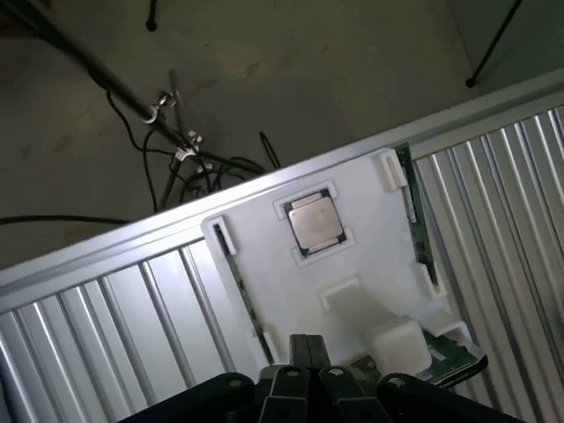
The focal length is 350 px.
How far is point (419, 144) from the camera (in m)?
0.347
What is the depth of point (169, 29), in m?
1.182
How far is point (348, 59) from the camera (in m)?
1.229
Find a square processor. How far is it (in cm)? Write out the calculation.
Pixel: (312, 215)
Endpoints: (305, 197), (325, 248)
Apparent size = sqrt((325 - 305)^2 + (248 - 197)^2) = 55 px
Actual size: about 5.1 cm
Depth = focal length * actual size / apparent size = 350 * 5.1 / 55 = 32.5 cm
